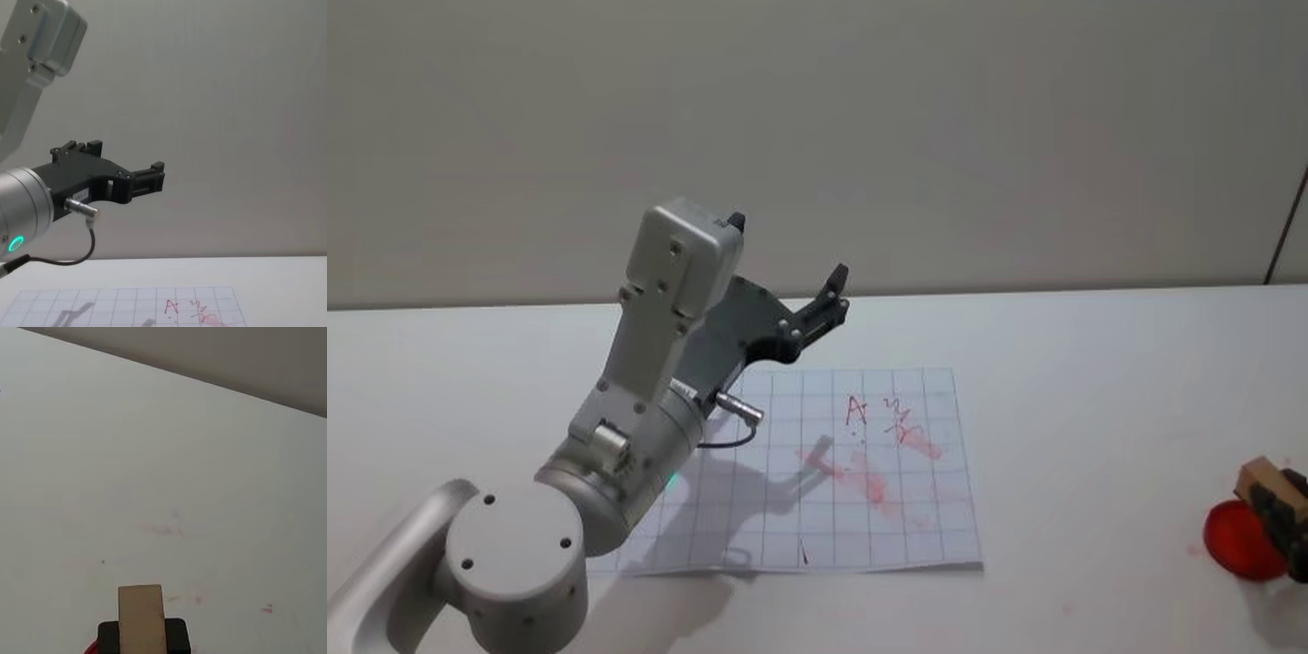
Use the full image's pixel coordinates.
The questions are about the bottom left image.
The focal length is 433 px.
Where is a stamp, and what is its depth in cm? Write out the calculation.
Position in the image: (142, 647)
Endpoints: (120, 652), (166, 651)
Span in the image = √((166 − 120)² + (652 − 651)²) = 46 px
Real span ≈ 1.6 cm
Depth = focal length × real span ÷ span in the image = 433 × 1.6 ÷ 46 = 15.1 cm
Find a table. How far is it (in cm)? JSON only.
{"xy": [241, 511], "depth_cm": 30.9}
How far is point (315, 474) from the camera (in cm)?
33.8
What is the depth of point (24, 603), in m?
0.25
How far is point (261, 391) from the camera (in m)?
0.41
